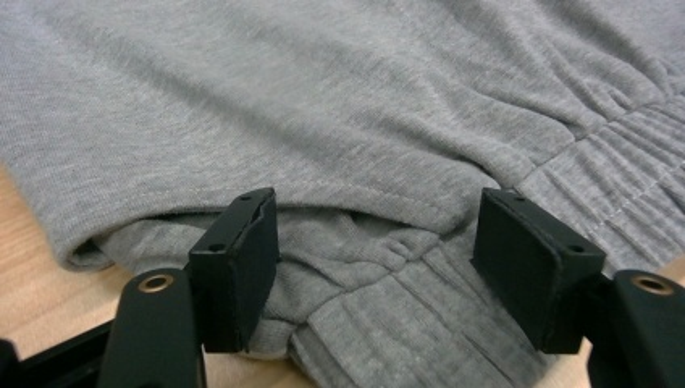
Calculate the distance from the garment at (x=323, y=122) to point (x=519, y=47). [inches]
4.2 in
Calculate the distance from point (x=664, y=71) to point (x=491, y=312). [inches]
6.4 in
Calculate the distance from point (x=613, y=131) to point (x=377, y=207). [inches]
4.0 in
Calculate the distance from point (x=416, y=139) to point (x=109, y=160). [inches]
3.8 in
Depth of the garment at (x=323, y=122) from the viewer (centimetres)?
11.5 cm
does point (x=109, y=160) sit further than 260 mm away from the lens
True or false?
False
